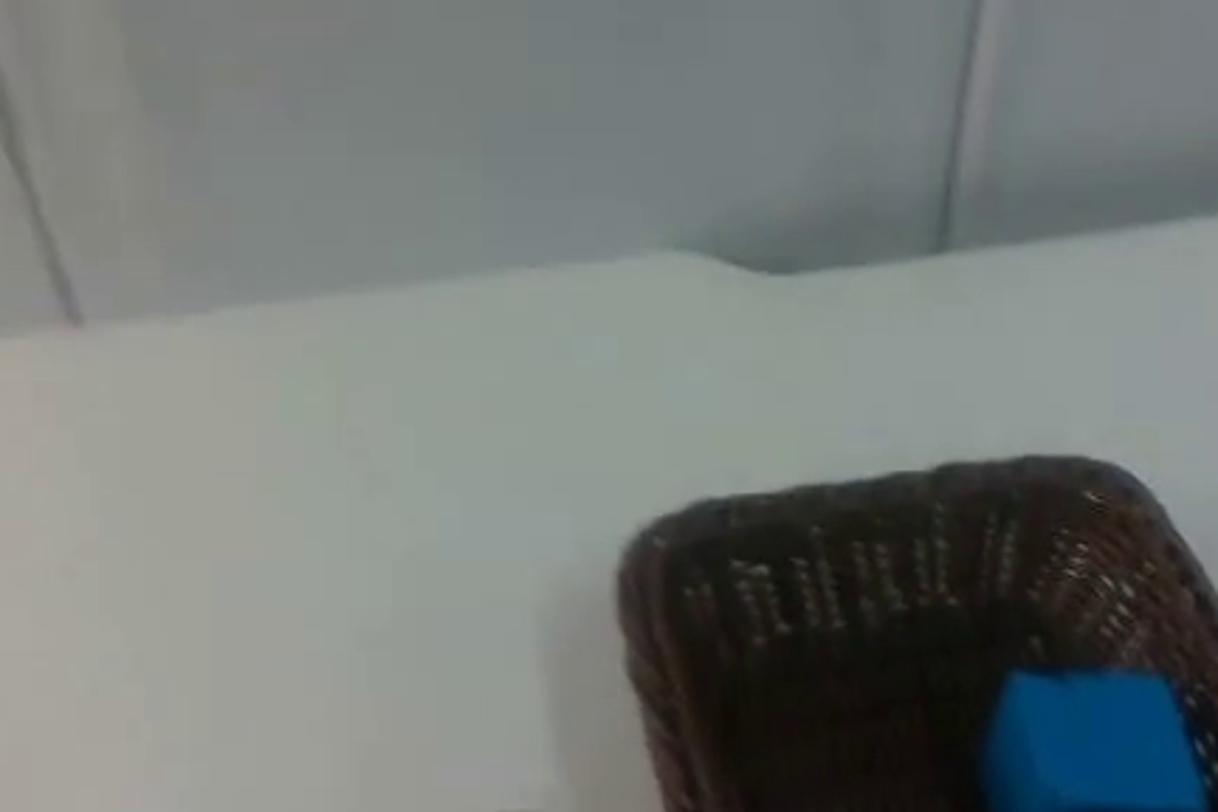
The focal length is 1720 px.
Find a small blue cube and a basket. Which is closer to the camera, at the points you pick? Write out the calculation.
Small blue cube: pixel (1089, 776), depth ≈ 52.0 cm
Basket: pixel (827, 635), depth ≈ 61.1 cm
Compare the depths: 52.0 < 61.1
Answer: small blue cube
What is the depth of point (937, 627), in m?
0.617
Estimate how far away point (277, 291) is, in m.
0.759
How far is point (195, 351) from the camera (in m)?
0.739
